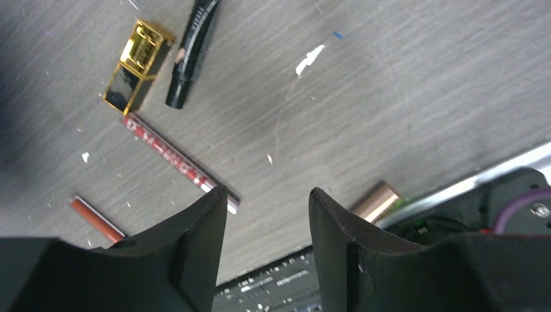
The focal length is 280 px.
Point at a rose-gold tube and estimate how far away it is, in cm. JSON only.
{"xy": [373, 208], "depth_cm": 24.6}
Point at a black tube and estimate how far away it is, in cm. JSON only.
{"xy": [195, 39], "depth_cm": 20.8}
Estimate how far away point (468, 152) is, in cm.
23.1
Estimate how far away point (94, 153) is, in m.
0.274
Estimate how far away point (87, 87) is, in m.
0.251
